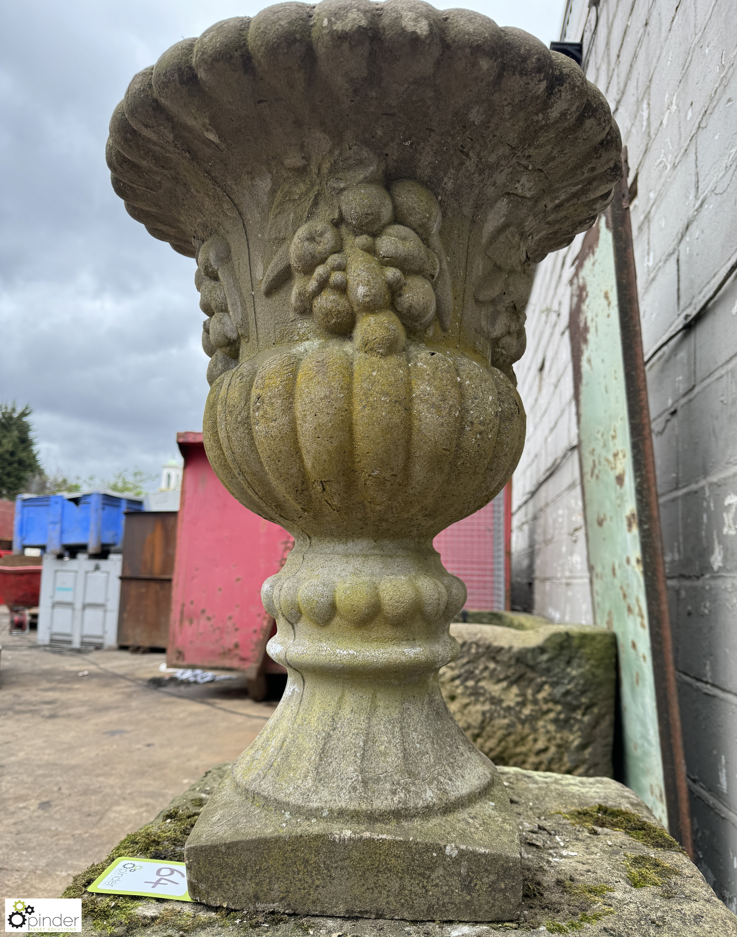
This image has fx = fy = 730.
Q1. Please report the distance between the lens and the painted green metal panel located at <612, 506>. I need it in metres. Roughly is fine. Digits only.
A1. 2.2

Q2. The rusty metal container located at <221, 575> to the painted green metal panel located at <612, 506>, how far (metres)? Roughly is fine. Digits only.
A2. 2.7

Q3. Depth to the rusty metal container located at <221, 575>, please. I need it in metres. Roughly is fine. Digits only.
A3. 4.3

